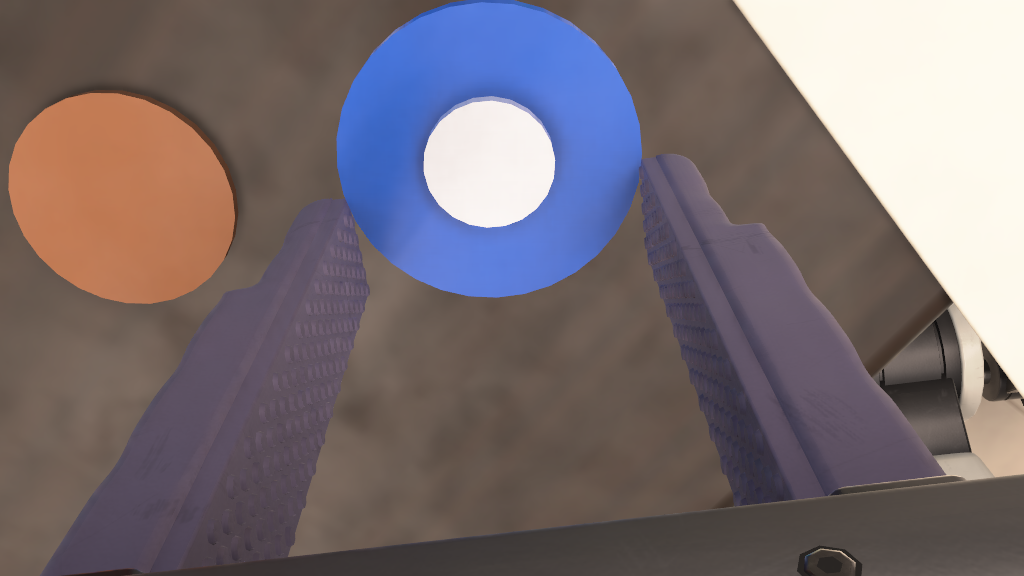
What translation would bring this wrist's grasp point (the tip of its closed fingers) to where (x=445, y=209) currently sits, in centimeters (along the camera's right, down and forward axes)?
(-1.2, -0.3, -0.9)

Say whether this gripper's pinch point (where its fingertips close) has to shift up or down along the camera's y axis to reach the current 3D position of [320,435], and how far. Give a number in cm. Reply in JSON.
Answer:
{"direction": "down", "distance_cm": 3.9}

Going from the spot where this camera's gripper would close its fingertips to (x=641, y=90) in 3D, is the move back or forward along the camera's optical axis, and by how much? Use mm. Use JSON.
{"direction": "forward", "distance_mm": 70}

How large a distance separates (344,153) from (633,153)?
62 millimetres

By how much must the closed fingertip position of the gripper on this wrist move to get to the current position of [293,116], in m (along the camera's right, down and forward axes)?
(-0.064, -0.039, 0.073)

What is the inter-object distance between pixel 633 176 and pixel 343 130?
63 millimetres

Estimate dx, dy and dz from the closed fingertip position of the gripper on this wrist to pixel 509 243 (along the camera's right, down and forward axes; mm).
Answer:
(2, 4, -1)

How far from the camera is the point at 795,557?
0.07 metres

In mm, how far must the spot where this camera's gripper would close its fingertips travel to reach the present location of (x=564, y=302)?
104

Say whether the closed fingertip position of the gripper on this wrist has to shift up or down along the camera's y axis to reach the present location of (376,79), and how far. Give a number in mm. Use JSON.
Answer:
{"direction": "up", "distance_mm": 30}

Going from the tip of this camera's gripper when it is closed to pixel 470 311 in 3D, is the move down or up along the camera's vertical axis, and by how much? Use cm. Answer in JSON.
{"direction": "down", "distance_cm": 2.2}

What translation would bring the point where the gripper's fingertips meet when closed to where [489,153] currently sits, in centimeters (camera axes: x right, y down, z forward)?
(-0.2, -1.5, -1.4)

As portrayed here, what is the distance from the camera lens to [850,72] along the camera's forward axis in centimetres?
27.3

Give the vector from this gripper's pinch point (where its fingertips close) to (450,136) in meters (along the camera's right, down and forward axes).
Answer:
(-0.010, -0.018, -0.016)

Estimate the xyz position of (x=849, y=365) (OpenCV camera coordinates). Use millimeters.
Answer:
(42, 10, 115)

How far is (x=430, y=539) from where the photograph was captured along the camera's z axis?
0.35 meters

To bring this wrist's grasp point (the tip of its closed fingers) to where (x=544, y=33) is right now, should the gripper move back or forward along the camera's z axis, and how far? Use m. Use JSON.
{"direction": "back", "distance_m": 0.021}

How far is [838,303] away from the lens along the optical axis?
1.012ft

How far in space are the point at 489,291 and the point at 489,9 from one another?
6.3cm

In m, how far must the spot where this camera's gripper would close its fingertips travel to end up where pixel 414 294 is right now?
0.10
